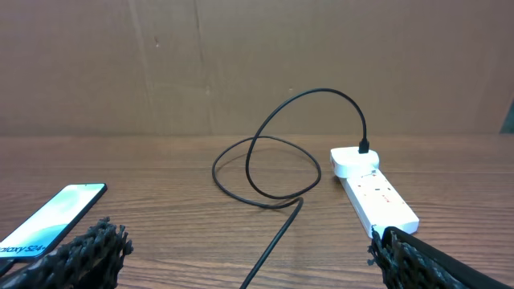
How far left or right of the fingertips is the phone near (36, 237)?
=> 29.4 cm left
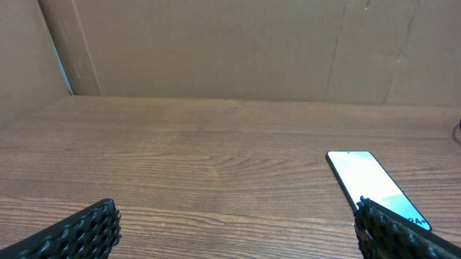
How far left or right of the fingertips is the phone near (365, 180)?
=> 19.5 cm right
